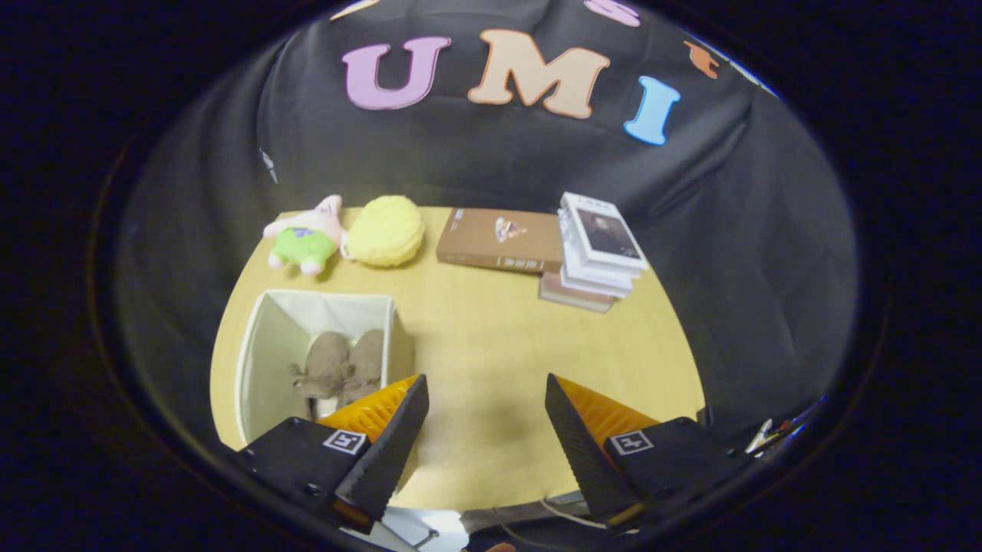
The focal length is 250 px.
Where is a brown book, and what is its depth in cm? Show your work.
Location: (492, 238)
Opposite edges: (441, 235), (560, 244)
Span in pixels = sqrt((560 - 441)^2 + (244 - 235)^2) = 119 px
Physical span ≈ 26.4 cm
Depth = focal length * physical span / span in pixels = 250 * 26.4 / 119 = 55.5 cm
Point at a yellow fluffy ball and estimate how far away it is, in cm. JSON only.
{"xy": [387, 228], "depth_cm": 44.5}
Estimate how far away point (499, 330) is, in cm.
45.2
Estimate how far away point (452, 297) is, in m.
0.484
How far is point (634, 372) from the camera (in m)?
0.435
